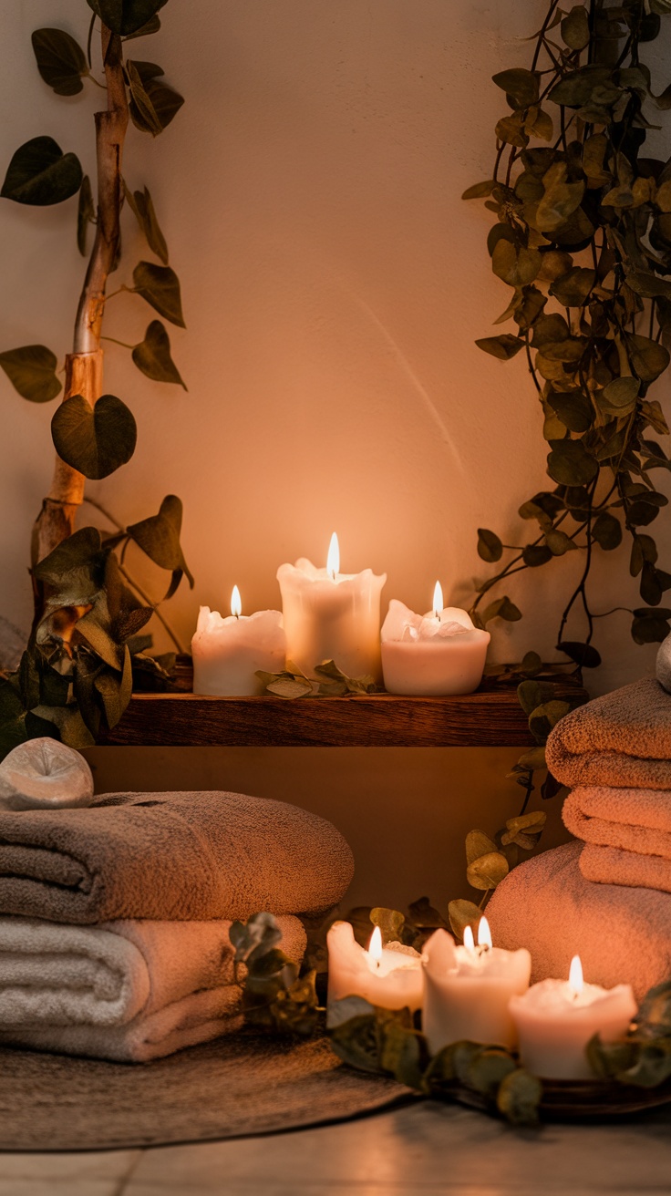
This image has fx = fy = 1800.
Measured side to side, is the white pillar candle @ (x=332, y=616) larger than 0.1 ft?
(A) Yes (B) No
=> A
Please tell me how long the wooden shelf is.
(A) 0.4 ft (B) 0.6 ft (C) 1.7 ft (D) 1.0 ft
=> D
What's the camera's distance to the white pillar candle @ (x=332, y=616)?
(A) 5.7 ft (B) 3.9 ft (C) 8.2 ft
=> B
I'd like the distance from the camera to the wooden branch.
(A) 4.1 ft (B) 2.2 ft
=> A
